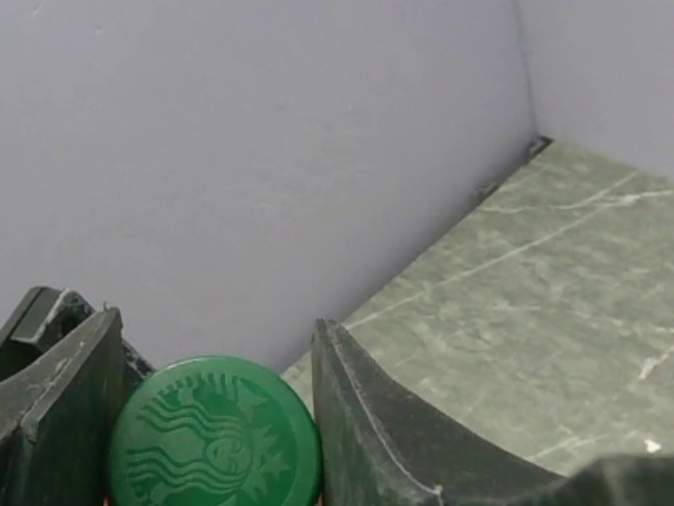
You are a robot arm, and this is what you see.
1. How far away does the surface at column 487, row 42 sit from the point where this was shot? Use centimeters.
Roughly 83.7 cm.
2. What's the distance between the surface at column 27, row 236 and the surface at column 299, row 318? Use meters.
Looks like 0.327 m.
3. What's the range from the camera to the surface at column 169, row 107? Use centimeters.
63.8 cm.
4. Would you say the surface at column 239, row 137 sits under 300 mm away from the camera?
no
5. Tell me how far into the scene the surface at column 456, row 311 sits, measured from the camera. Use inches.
About 31.0 in.
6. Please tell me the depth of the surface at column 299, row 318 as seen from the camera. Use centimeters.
Around 82.2 cm.
